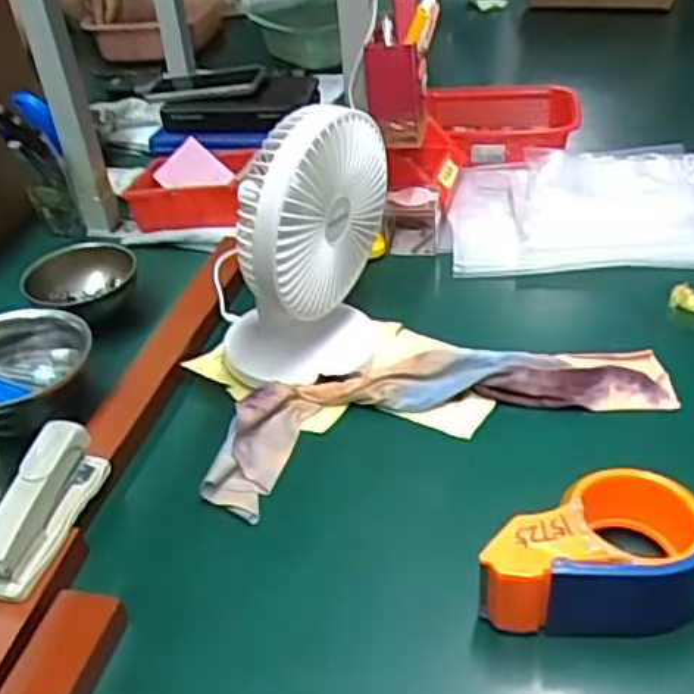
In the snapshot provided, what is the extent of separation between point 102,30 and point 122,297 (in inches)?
37.16

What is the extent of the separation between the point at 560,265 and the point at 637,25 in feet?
3.190

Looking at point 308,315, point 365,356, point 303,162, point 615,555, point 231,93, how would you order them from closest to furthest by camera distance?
point 615,555
point 303,162
point 308,315
point 365,356
point 231,93

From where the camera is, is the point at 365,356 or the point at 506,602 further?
the point at 365,356

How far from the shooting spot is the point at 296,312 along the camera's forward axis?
65.1 centimetres

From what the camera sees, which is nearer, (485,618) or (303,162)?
(485,618)

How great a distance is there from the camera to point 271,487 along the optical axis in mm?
619

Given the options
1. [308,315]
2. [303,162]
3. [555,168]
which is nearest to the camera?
[303,162]

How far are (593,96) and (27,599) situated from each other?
3.171ft

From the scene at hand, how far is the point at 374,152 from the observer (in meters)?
0.670

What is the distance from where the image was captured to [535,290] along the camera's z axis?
804mm

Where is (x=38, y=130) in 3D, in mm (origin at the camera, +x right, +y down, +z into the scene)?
(-340, -239, 912)

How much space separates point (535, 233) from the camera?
0.817 metres

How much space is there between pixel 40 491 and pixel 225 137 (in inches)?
26.51

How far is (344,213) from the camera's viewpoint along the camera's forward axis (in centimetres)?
65.9

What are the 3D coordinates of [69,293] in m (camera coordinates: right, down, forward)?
(-0.283, -0.055, 0.841)

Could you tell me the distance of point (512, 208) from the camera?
2.971ft

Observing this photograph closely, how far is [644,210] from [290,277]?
40.8 cm

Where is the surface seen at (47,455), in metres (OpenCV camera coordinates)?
(-0.201, 0.073, 0.554)

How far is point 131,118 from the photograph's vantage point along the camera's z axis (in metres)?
1.203

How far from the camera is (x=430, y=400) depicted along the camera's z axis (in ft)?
2.210

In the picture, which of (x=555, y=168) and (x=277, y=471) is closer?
(x=277, y=471)

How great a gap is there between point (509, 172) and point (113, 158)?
580mm
